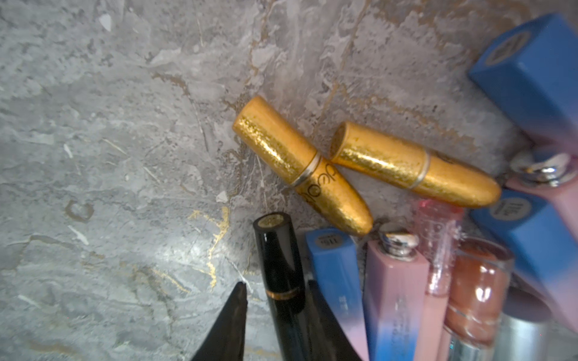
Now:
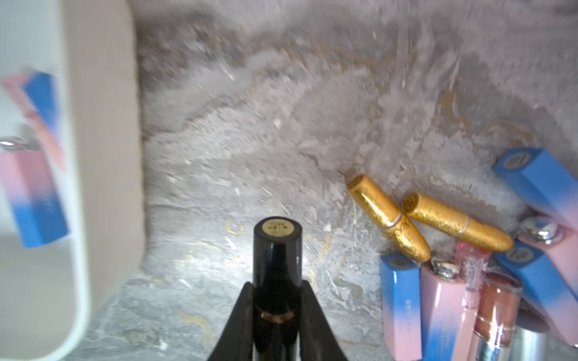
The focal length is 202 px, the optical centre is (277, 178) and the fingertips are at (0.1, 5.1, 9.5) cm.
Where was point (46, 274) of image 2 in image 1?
out of view
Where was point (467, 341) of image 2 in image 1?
[435, 343]
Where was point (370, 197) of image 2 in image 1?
[261, 131]
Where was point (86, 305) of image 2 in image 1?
out of view
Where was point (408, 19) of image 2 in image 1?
out of view
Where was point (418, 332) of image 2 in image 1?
[363, 338]
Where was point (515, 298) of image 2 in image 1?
[503, 275]
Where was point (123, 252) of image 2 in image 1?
out of view
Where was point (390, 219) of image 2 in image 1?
[300, 168]
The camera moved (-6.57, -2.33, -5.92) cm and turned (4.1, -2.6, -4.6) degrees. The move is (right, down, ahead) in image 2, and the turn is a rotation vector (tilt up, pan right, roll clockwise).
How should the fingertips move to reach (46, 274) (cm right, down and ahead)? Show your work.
In image 1: out of view, so can't triangulate
Estimated depth ≈ 15.1 cm
Right of the camera ≈ -17.3 cm
Down from the camera ≈ 6.8 cm
Offset = (right, down, depth) - fingertips = (-17.3, 6.8, 15.1) - (0.1, 5.1, 9.5) = (-17.4, 1.7, 5.6) cm
If I closed now, would that point be between the fingertips? no
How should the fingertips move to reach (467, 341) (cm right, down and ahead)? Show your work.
In image 1: (435, 343)
Lens distortion: small
With the camera's turn undone = (435, 343) rotated by (-4.1, 2.6, 4.6) degrees = (446, 390)
Disparity in y = 390 - 341 = 49 px
Pixels from centre = 390 - 178 = 212 px
Depth = (focal length · move down - pixels from centre · move ahead) / disparity = (202 · (-2.33) - 212 · (-5.92)) / 49 = (-470.66 - (-1255.04)) / 49 = 784.38 / 49 = 16.0 cm
Right of the camera ≈ 15.1 cm
Down from the camera ≈ 12.1 cm
Offset = (right, down, depth) - fingertips = (15.1, 12.1, 16.0) - (0.1, 5.1, 9.5) = (15.0, 7.0, 6.5) cm
If I closed now, would that point be between the fingertips? no
